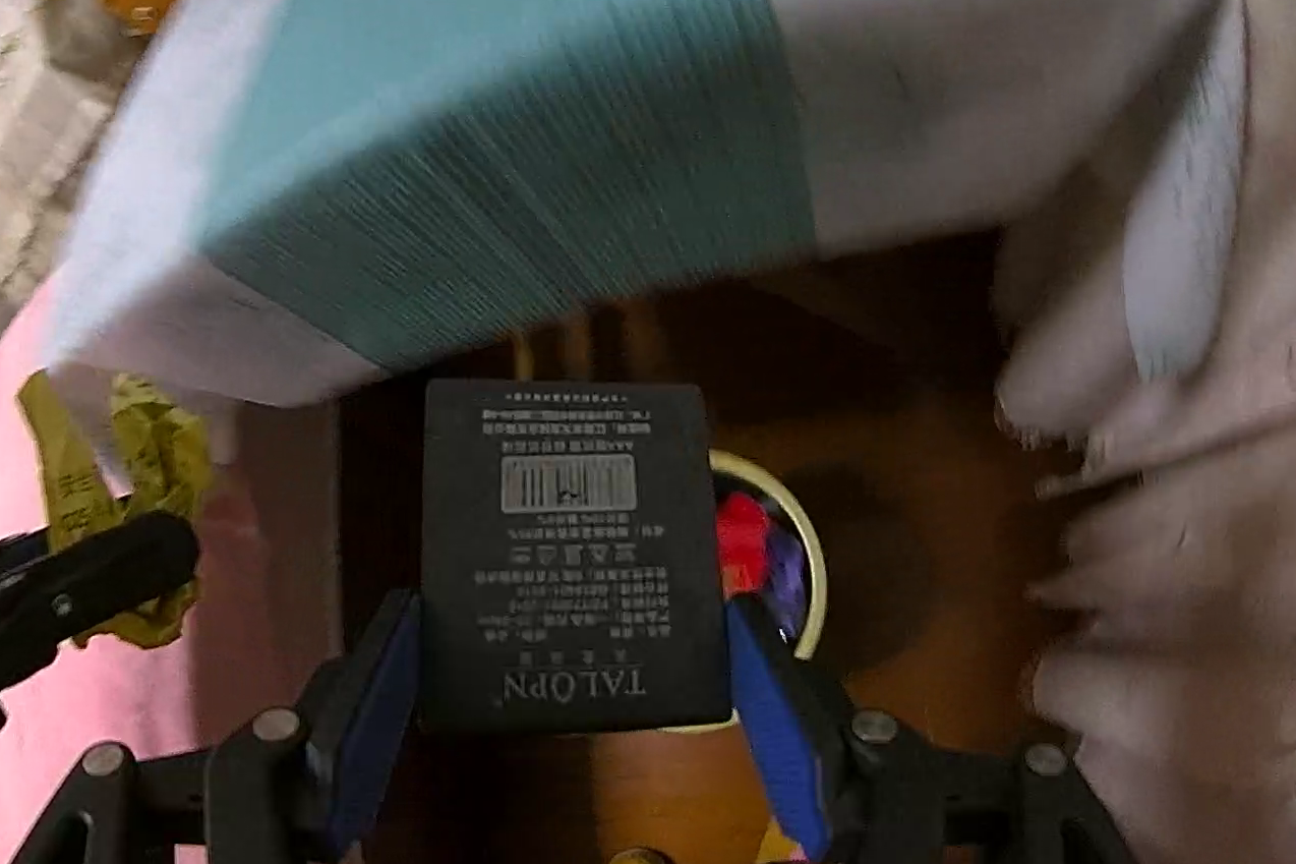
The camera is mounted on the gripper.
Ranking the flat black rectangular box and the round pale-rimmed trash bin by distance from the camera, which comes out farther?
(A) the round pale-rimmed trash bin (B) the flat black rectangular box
(A)
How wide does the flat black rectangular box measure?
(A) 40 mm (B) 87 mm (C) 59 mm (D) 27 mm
(C)
